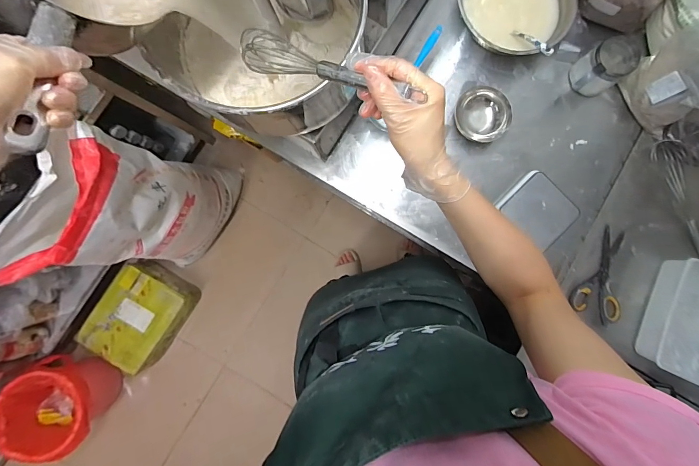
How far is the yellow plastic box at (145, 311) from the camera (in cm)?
136.9
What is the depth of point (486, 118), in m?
0.700
